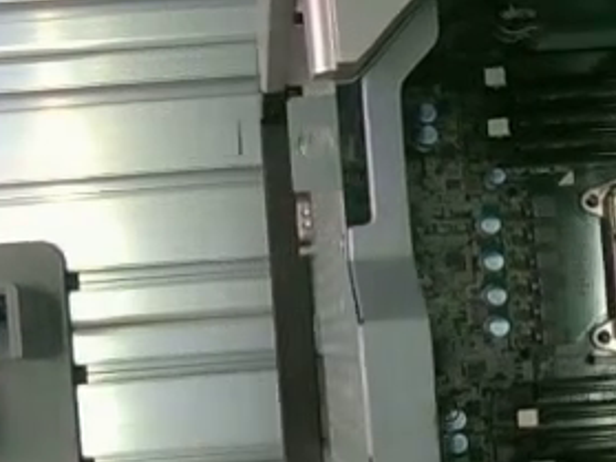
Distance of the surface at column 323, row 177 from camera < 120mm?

no

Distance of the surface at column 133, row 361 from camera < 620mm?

yes

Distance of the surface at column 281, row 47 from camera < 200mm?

no

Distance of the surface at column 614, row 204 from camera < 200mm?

no

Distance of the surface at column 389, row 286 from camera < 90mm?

no

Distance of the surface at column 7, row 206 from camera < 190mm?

no

